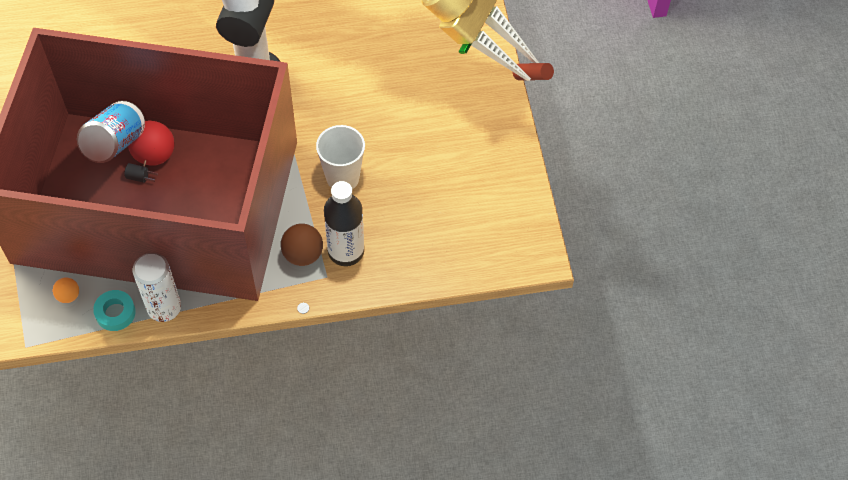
The distance separating the can at pixel (110, 131) and the cup at pixel (341, 152) is roughly 0.38 meters.
The distance separating the surface at (250, 15) and the bottle at pixel (344, 226) is roughly 0.37 meters.
The distance separating the surface at (162, 189) and the surface at (349, 403) is roughly 0.71 meters.
The distance separating the surface at (344, 221) and the surface at (650, 88) is roughly 1.29 meters.
